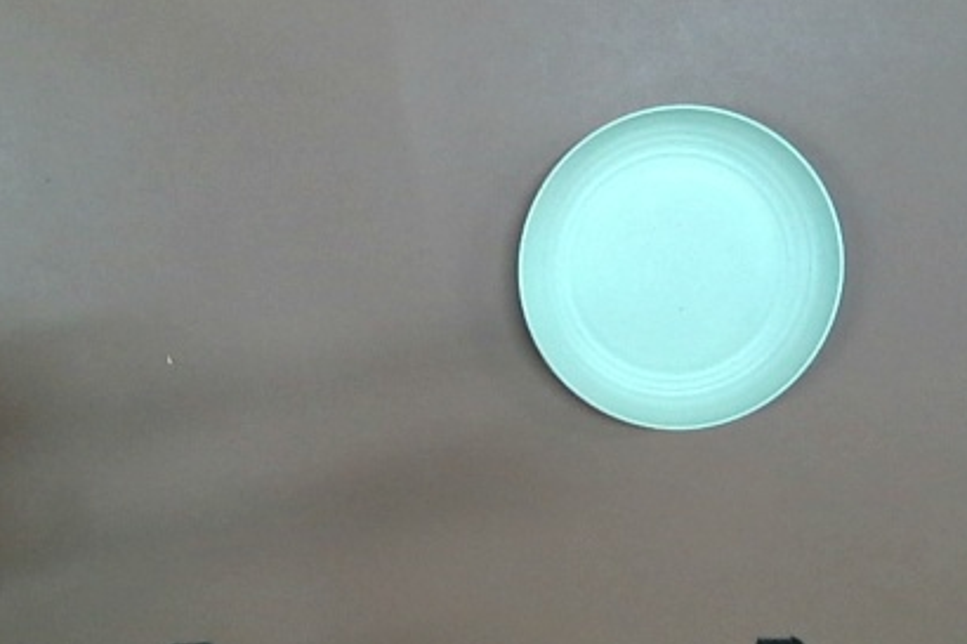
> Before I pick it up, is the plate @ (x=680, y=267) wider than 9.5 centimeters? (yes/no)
yes
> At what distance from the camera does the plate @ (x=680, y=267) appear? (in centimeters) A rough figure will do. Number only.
65
